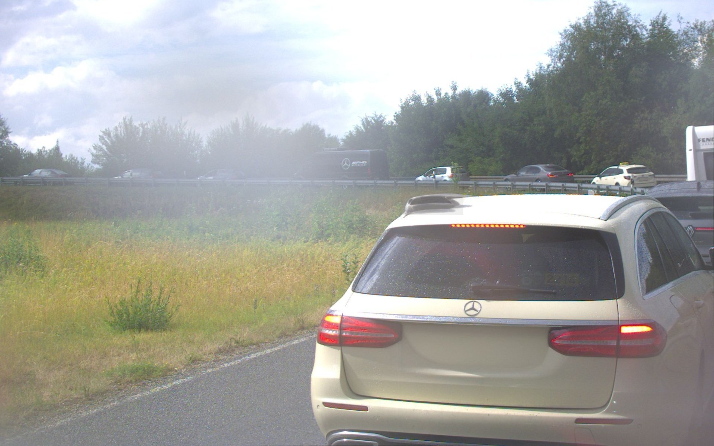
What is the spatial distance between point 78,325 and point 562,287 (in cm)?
1008

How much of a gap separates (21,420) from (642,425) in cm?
474

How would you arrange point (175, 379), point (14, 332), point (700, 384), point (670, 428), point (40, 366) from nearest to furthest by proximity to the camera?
point (670, 428), point (700, 384), point (175, 379), point (40, 366), point (14, 332)

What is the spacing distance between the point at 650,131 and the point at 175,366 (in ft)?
219

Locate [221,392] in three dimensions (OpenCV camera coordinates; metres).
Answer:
(-1.01, 1.30, 9.62)

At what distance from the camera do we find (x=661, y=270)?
5.95m

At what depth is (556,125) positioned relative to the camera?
79.5m

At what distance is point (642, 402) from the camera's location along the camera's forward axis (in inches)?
211

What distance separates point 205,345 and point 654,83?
67.2 metres

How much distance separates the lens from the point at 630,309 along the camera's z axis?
5453 millimetres

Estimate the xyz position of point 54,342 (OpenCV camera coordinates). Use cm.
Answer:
(-318, 130, 1350)

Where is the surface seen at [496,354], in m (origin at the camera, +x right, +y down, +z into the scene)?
(0.63, 0.60, 5.67)

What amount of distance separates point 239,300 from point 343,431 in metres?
12.5

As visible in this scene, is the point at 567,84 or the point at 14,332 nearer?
the point at 14,332

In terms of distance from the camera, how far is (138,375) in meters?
10.3

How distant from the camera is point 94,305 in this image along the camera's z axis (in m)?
16.5

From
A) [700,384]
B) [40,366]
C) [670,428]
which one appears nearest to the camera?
[670,428]

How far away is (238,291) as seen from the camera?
1899 centimetres

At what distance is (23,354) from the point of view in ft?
40.6

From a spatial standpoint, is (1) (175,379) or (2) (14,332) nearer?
(1) (175,379)

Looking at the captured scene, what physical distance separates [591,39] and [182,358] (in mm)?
69719

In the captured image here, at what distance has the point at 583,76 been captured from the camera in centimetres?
7863
